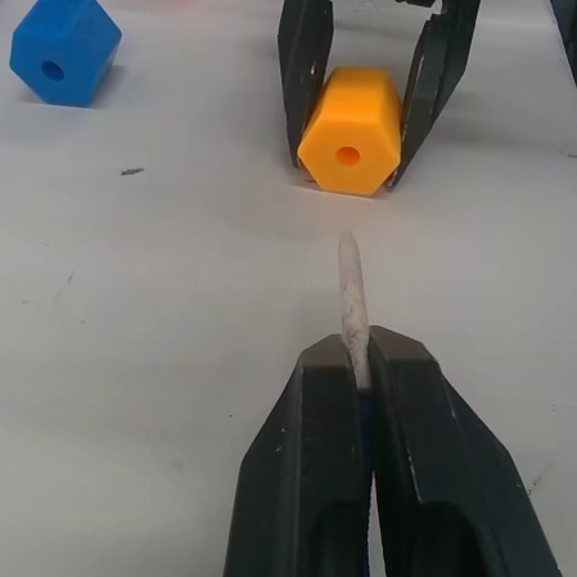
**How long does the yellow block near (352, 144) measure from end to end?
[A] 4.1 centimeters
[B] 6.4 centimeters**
A

